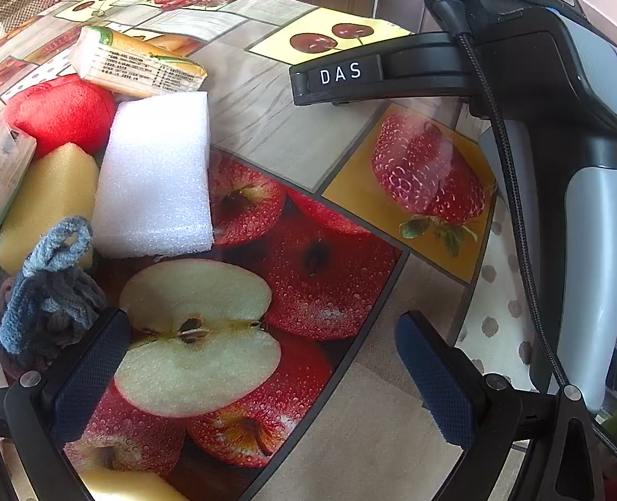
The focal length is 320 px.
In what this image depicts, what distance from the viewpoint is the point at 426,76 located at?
0.08 meters

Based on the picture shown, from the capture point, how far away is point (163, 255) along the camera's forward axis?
0.395ft

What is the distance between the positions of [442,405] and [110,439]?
110 millimetres

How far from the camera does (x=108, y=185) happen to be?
0.11m

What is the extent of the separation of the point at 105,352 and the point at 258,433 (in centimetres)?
5.7

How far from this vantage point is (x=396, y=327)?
0.12 m

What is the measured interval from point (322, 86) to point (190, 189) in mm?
69

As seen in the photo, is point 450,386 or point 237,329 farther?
point 237,329

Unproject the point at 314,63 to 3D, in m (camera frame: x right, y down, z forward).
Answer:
(0.005, -0.078, 0.118)

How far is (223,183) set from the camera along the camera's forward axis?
0.14 meters

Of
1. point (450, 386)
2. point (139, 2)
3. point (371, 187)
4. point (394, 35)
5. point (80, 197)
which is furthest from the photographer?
point (139, 2)

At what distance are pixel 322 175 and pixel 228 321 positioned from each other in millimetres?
82

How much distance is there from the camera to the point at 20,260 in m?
0.09

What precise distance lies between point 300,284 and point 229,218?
0.04m

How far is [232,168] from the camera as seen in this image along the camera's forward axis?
0.15 metres

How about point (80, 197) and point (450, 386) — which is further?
point (80, 197)

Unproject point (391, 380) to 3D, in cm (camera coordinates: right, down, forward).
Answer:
(3.2, 4.8, 10.8)

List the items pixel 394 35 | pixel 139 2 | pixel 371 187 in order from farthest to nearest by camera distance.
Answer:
pixel 139 2 > pixel 394 35 > pixel 371 187

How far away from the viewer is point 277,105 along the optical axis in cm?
17.7

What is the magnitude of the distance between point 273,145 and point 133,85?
8.3cm

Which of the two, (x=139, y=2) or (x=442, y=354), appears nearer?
(x=442, y=354)

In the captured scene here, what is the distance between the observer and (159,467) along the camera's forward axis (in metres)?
0.08

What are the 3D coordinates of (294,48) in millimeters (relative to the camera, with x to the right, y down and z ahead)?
(-6, -160, 218)
